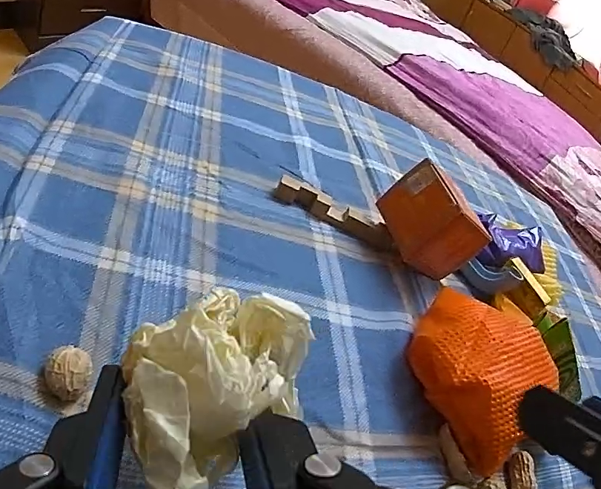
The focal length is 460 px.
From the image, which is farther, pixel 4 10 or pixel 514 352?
pixel 4 10

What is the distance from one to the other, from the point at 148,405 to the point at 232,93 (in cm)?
29.6

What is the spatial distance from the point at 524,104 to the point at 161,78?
1496mm

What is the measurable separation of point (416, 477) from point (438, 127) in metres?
0.856

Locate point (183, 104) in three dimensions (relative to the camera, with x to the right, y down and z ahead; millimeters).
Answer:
(-77, -97, 295)

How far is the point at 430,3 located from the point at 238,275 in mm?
3657

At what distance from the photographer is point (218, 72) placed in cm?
36.0

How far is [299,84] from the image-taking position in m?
0.413

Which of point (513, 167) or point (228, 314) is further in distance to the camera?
point (513, 167)

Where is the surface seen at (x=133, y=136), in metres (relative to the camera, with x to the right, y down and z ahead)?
(-0.094, -0.063, 0.244)

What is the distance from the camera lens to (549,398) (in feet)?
0.471

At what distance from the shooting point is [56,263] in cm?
16.2

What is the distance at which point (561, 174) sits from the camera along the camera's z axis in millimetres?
842

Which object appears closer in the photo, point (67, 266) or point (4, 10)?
point (67, 266)

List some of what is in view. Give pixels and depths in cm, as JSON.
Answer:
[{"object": "walnut", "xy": [67, 375], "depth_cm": 12.5}, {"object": "blue plaid tablecloth", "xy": [44, 218], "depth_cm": 17.3}, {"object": "crumpled cream paper wad", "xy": [214, 366], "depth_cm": 9.0}]

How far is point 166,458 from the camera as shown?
0.270 ft

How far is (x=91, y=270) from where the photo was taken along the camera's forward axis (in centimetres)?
16.8

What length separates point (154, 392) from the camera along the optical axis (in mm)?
88
